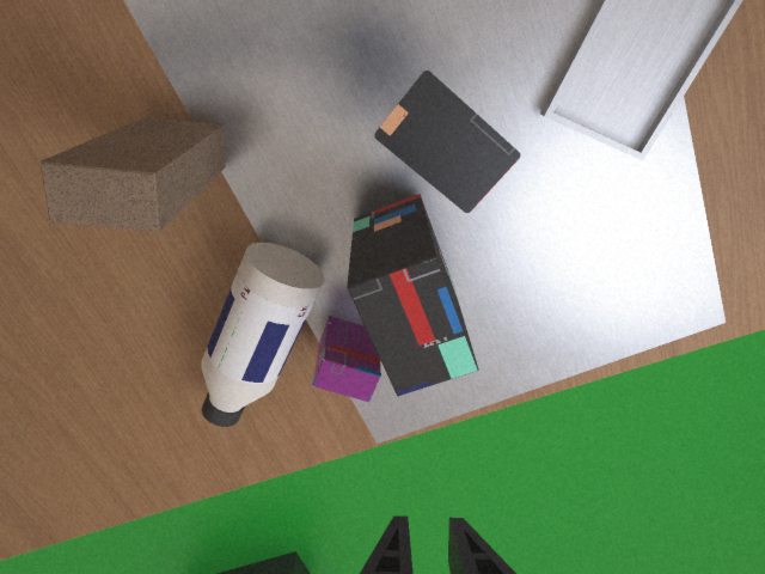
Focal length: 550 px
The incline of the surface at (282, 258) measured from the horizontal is 90°.
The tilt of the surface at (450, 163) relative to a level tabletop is 0°.
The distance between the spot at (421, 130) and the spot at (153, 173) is 18.0 centimeters.
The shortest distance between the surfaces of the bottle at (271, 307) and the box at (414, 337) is 3.2 centimeters.
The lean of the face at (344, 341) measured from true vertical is 0°.
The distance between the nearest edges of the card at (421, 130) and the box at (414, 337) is 0.9 centimeters.
